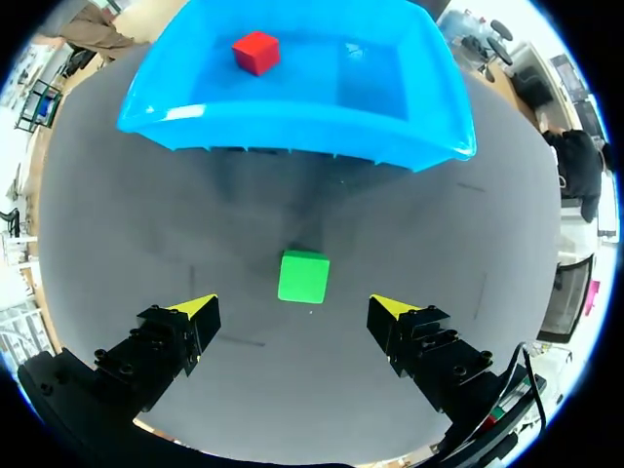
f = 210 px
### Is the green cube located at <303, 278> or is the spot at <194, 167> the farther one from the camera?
The farther one is the spot at <194, 167>.

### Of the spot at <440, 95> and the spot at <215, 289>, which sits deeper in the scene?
The spot at <215, 289> is farther.

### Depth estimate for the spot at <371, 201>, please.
Approximately 0.153 m.

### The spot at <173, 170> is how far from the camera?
About 0.153 m.

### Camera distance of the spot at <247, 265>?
Close to 0.155 m.

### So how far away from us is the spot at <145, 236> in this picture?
Around 0.155 m.

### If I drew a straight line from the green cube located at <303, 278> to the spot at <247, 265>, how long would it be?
0.052 m

